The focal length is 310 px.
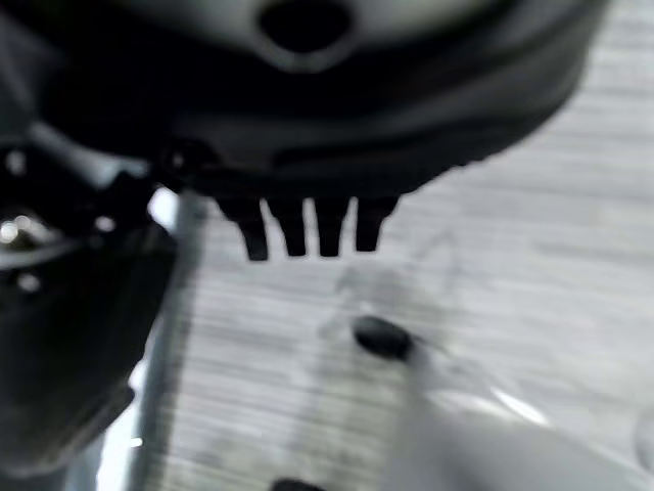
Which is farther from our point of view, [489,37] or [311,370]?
[311,370]

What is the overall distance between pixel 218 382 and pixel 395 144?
652 millimetres

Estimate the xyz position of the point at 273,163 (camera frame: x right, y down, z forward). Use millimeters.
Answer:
(-11, -19, 63)

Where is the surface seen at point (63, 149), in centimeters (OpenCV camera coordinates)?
(-5.9, -2.4, 7.0)

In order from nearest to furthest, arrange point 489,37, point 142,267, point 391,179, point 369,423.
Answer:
point 489,37, point 391,179, point 142,267, point 369,423

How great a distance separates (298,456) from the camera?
1.862 feet

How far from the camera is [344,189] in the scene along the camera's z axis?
0.073 metres

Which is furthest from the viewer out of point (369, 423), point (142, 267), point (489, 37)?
point (369, 423)

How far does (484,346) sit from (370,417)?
24.2 cm

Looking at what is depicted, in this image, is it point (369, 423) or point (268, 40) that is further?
point (369, 423)

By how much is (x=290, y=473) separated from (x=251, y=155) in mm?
655

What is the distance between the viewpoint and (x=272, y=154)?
2.37 inches

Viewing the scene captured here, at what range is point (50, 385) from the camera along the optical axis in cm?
8.0

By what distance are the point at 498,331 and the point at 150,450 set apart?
0.696m

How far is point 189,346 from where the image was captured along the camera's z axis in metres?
0.626

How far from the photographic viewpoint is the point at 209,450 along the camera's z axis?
59.0 centimetres

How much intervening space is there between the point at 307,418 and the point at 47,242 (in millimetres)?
591

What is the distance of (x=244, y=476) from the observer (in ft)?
1.886

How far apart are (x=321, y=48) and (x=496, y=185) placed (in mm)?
645

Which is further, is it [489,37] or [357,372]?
[357,372]

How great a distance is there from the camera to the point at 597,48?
0.598m

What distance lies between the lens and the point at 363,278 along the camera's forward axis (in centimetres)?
59.8

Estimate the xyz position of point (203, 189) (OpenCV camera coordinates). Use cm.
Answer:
(-3.1, -1.7, 7.9)
